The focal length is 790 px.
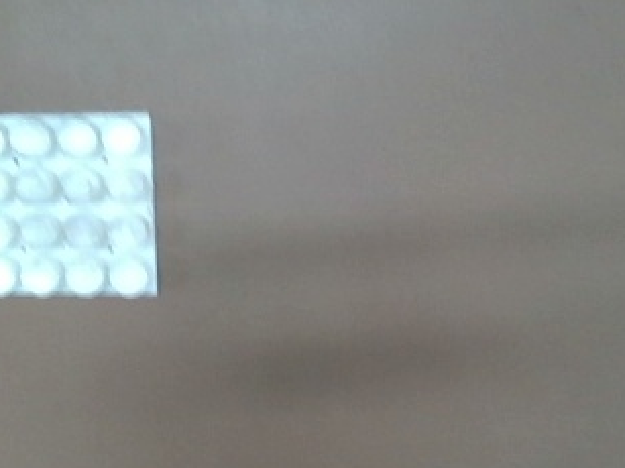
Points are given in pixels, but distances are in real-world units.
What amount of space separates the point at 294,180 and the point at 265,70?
0.077m

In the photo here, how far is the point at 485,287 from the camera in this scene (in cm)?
57.4

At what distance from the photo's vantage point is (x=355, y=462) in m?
0.598

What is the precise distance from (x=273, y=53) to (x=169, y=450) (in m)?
0.305

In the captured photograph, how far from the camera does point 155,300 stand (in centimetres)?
57.3

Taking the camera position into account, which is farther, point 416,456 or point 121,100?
point 416,456

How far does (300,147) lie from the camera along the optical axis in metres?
0.554

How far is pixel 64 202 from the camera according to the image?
0.550 meters

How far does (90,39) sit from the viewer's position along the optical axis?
0.539 meters

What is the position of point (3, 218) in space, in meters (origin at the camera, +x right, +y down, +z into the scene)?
(-0.219, -0.011, 0.544)

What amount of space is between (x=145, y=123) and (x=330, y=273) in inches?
6.62

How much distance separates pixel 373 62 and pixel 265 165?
0.331 feet

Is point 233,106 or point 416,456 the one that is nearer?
point 233,106

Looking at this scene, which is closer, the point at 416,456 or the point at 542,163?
the point at 542,163

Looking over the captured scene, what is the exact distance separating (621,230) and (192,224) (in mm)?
302

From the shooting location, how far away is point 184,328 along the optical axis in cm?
57.7

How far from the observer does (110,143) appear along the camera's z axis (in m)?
0.544

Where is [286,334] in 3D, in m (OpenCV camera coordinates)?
(-0.020, 0.075, 0.579)

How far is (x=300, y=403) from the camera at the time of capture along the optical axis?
1.931ft

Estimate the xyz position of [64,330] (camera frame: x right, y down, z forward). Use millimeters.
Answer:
(-187, 72, 577)

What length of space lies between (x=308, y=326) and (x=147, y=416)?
0.468ft
